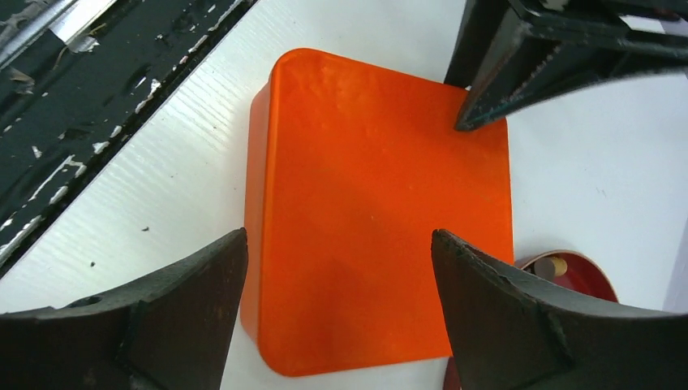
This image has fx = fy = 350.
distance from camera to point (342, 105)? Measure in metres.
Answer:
0.209 m
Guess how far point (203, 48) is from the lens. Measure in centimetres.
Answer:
23.2 cm
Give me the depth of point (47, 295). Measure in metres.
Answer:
0.190 m
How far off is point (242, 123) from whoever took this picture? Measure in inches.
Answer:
9.6 in
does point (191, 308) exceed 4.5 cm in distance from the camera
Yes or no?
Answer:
yes
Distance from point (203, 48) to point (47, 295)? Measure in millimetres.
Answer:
172 mm
